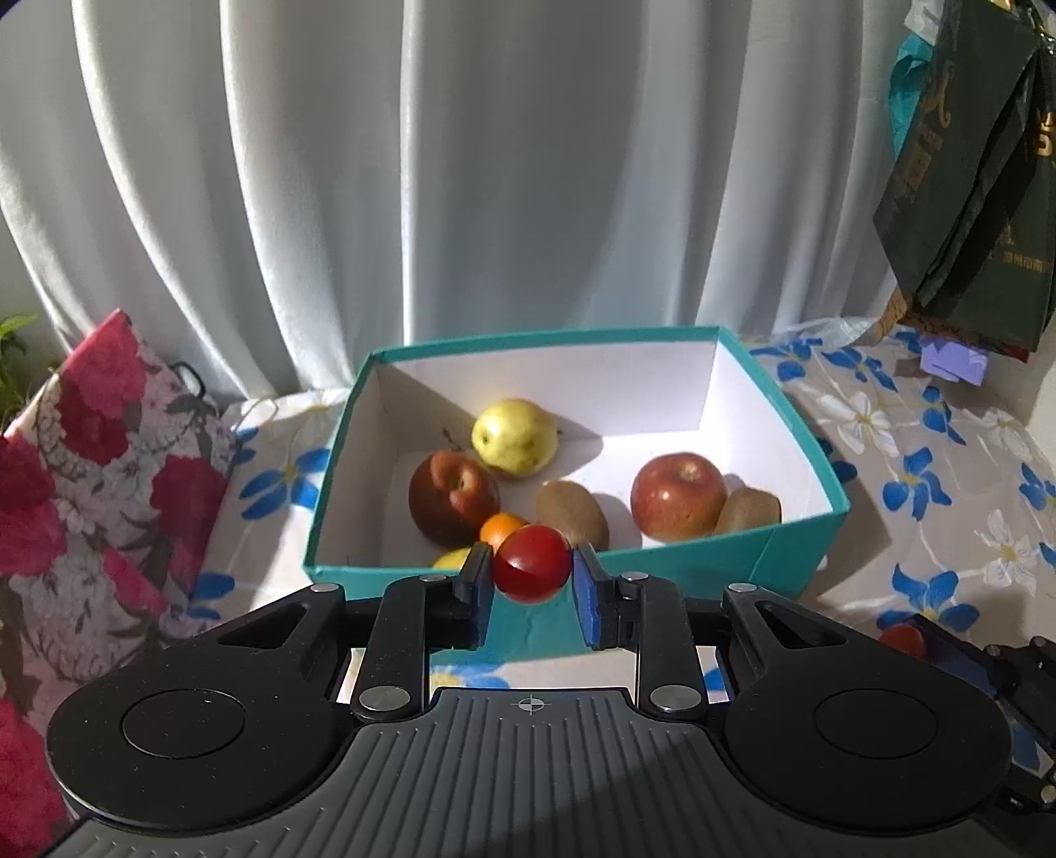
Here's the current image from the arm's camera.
To reach the teal box @ 719,560, does the yellow pear need to go left or right, judging by the image? Answer: right
Going by the image alone, is the teal box @ 719,560 on the right or the left of the small red tomato @ 531,561? Answer: right
Seen from the camera, does the yellow pear have to move closer or farther to get over to the teal box @ 719,560? Answer: closer
is the small red tomato @ 531,561 narrow enough for a gripper opening of 0.009 m? Yes or no? Answer: No.
